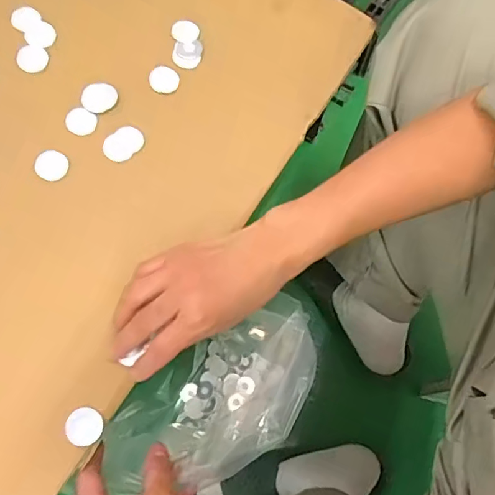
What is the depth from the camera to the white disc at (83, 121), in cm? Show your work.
Opposite edges: (64, 121), (97, 121)
True span parallel to the image plane ≈ 3.0 cm
Span in pixels = 97 - 64 = 33 px
Focal length ≈ 500 px
Depth = focal length · true span / span in pixels = 500 · 3.0 / 33 = 45.5 cm
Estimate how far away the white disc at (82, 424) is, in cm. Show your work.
Opposite edges: (84, 406), (84, 447)
True span parallel to the image plane ≈ 3.1 cm
Span in pixels = 447 - 406 = 41 px
Depth = focal length · true span / span in pixels = 500 · 3.1 / 41 = 37.8 cm
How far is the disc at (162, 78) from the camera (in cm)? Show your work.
Opposite edges: (148, 79), (179, 79)
True span parallel to the image plane ≈ 2.9 cm
Span in pixels = 179 - 148 = 31 px
Depth = focal length · true span / span in pixels = 500 · 2.9 / 31 = 46.8 cm
